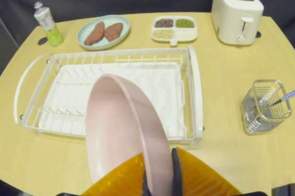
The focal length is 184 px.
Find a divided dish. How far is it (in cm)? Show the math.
Position in the image: (174, 29)
Edges: (151, 30), (197, 30)
Apparent size = 197 - 151 = 46 px
True size: about 16.4 cm
Distance from the camera = focal length * true size / apparent size = 184 * 16.4 / 46 = 65.6 cm
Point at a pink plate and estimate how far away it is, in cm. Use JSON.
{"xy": [121, 127], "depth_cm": 22.0}
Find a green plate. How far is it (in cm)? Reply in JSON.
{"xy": [103, 32], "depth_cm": 64.1}
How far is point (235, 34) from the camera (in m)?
0.526
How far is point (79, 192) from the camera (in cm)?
28.9
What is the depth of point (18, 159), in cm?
32.6
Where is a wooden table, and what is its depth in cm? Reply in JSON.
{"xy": [237, 150], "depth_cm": 34.0}
